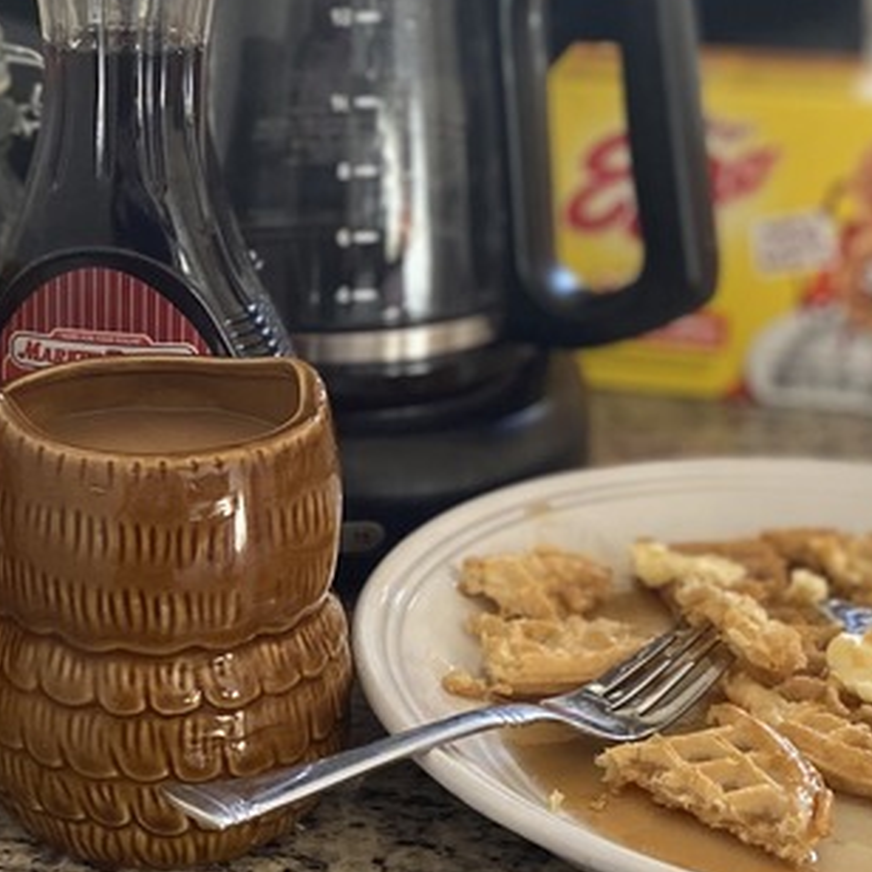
How far is the metal fork @ (584, 712) from me, looking through this camera? Give it in inches.

About 27.3 in.

distance from camera to the brown ceramic mug @ (117, 595)? Give it in inches.

About 25.8 in.

